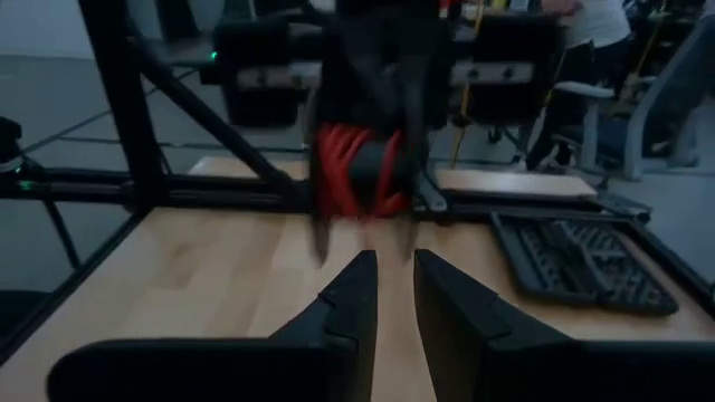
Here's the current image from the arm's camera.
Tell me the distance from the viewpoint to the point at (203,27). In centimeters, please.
511.2 centimeters
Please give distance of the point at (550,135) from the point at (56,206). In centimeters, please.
235.0 centimeters
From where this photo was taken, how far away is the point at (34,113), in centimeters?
279.3 centimeters
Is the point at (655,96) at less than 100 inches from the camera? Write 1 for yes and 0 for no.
1
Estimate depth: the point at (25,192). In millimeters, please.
540 millimeters
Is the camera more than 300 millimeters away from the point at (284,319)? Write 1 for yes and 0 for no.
1
